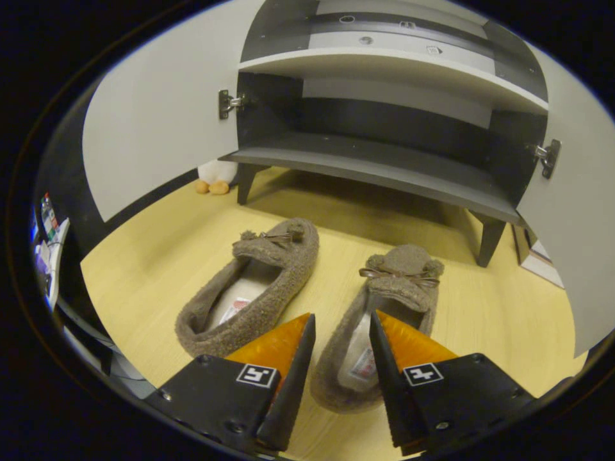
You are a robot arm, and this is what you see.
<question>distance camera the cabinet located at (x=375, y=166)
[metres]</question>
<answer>The cabinet located at (x=375, y=166) sits about 0.247 m away.</answer>
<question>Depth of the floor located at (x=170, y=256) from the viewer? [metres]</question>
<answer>That's 0.273 m.</answer>
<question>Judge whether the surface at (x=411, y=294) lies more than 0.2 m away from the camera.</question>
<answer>no</answer>
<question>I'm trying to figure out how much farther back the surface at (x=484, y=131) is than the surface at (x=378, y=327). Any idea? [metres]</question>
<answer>It's 0.164 m deeper.</answer>
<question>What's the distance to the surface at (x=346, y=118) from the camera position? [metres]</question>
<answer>Looks like 0.426 m.</answer>
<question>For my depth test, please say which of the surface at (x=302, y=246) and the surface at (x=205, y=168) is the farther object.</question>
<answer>Farther: the surface at (x=205, y=168)</answer>
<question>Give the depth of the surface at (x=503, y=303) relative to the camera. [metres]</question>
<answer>Approximately 0.171 m.</answer>
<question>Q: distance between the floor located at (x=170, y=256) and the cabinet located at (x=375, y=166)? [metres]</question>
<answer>0.341 m</answer>
